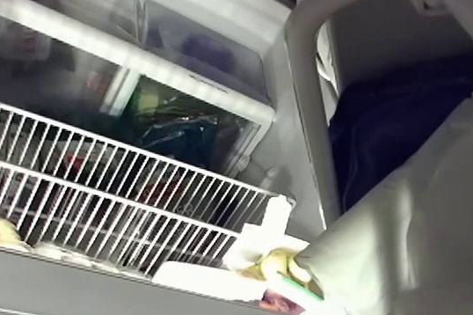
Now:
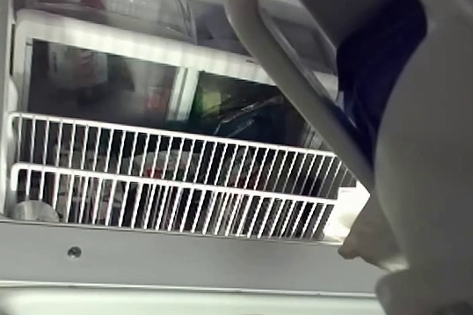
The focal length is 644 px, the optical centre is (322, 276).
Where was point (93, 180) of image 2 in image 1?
[4, 171]
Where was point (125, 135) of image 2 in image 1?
[48, 129]
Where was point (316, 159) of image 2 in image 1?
[232, 190]
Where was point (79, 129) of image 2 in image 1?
[3, 114]
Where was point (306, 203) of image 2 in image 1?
[210, 231]
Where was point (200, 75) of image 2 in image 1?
[141, 78]
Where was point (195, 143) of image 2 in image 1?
[118, 151]
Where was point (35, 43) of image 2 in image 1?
out of view
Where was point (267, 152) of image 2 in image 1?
[186, 173]
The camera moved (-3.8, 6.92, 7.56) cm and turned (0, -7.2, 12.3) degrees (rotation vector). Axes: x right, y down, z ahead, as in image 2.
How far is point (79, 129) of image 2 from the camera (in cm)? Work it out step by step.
In image 1: (3, 114)
Lens distortion: small
Without the rotation = (3, 114) rotated by (0, 7.2, -12.3) degrees = (73, 182)
Disparity in y = 182 − 129 = 53 px
Pixels from centre = 182 − 276 = -94 px
Depth = (focal length × move down − pixels from centre × move ahead) / disparity = (644 × 6.92 − (-94) × 7.56) / 53 = (4456.48 − (-710.64)) / 53 = 5167.12 / 53 = 97.5 cm
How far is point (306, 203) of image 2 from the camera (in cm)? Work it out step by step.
In image 1: (210, 231)
Lens distortion: small
Without the rotation = (210, 231) rotated by (0, 7.2, -12.3) degrees = (285, 248)
Disparity in y = 248 − 203 = 45 px
Pixels from centre = 248 − 276 = -28 px
Depth = (focal length × move down − pixels from centre × move ahead) / disparity = (644 × 6.92 − (-28) × 7.56) / 45 = (4456.48 − (-211.68)) / 45 = 4668.16 / 45 = 103.7 cm
